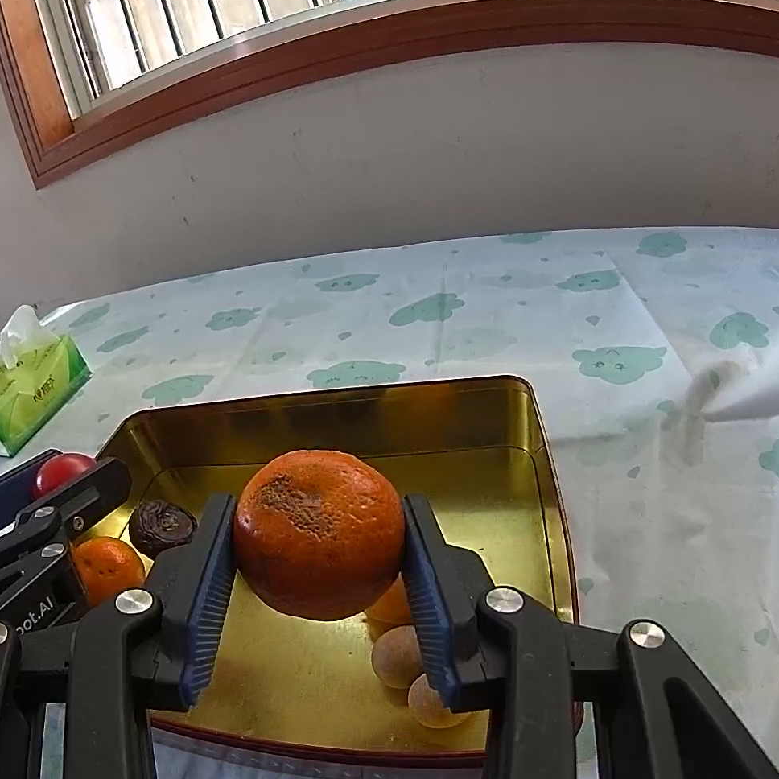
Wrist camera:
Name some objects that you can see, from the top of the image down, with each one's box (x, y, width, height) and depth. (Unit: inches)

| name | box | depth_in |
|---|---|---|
| gold metal tray | [94, 377, 483, 388] | 10.0 |
| red cherry tomato | [33, 452, 63, 48] | 6.7 |
| dark dried mushroom | [128, 500, 68, 59] | 9.4 |
| brown longan fruit | [371, 625, 52, 65] | 6.2 |
| brown longan fruit | [408, 674, 61, 55] | 5.4 |

